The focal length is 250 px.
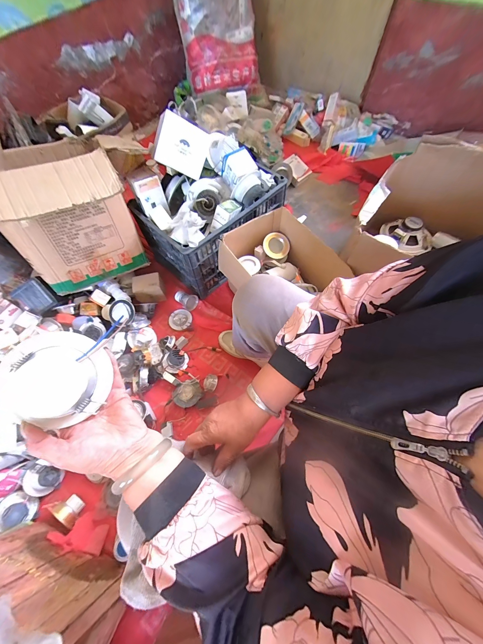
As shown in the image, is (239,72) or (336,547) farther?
(239,72)

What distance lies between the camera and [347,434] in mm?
240

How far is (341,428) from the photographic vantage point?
251 millimetres

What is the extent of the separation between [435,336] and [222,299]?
840 mm

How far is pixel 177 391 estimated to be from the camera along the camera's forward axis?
2.662 ft

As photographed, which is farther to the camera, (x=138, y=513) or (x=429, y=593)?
(x=138, y=513)

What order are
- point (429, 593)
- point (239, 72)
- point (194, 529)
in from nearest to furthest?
point (429, 593) < point (194, 529) < point (239, 72)

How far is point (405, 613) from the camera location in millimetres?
131

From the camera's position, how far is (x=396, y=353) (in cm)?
21.5

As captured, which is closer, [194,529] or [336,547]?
[336,547]

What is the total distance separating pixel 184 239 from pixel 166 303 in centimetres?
31.5

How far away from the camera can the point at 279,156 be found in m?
1.289

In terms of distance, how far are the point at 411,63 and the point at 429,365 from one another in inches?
68.22

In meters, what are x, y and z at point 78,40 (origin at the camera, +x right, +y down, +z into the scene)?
(-0.853, -1.474, 1.291)

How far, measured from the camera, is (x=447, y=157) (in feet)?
2.515

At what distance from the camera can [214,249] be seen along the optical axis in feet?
2.860

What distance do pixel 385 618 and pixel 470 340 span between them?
17.2cm

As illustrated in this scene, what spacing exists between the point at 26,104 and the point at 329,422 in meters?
1.864

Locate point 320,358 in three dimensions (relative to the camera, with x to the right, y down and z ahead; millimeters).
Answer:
(110, 50, 345)

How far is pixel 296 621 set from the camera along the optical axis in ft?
0.628

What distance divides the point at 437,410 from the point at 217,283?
0.914 metres

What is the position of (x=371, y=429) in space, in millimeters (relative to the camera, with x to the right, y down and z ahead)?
(116, 97, 222)

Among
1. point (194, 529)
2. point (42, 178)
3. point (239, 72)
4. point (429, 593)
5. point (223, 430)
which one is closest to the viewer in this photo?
point (429, 593)
